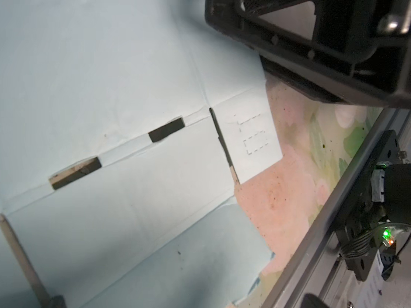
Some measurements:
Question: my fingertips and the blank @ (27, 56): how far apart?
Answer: The distance separating the blank @ (27, 56) from the fingertips is 0.106 m.

